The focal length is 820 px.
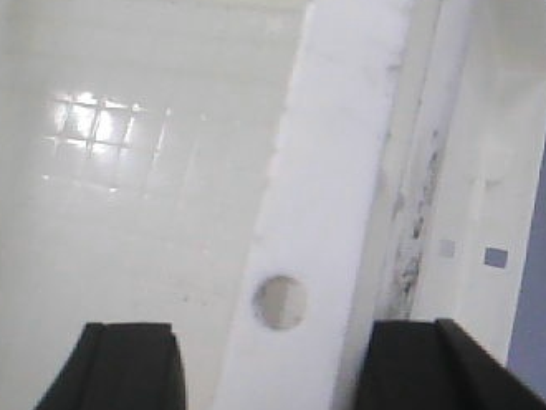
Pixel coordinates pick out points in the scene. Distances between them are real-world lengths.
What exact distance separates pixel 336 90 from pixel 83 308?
29.2 cm

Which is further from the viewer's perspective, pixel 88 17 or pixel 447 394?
pixel 88 17

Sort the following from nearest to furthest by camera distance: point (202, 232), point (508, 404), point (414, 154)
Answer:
point (508, 404), point (414, 154), point (202, 232)

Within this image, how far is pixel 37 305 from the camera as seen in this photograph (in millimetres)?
370

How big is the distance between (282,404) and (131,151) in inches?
11.59

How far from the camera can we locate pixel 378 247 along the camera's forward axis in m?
0.103

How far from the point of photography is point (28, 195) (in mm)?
385

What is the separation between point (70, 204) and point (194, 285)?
7.5 centimetres

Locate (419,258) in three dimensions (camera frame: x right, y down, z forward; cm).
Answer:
(2.9, 1.0, 16.1)

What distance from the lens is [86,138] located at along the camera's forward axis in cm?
38.1

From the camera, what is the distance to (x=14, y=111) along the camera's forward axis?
38.8cm

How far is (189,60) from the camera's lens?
1.209ft

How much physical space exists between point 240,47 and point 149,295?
118 mm

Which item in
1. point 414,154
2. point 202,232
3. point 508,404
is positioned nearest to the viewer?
point 508,404

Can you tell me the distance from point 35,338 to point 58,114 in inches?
4.07

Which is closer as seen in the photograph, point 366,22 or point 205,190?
point 366,22

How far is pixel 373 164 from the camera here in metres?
0.095

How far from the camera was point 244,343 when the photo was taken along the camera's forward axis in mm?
96

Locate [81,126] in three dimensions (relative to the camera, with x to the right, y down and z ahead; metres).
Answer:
(-0.089, -0.037, 0.381)

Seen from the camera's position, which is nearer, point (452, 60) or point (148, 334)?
point (148, 334)

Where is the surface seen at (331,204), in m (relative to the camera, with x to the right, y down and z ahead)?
(0.007, 0.000, 0.096)

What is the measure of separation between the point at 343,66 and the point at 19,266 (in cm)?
31.1

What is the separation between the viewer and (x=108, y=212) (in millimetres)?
376
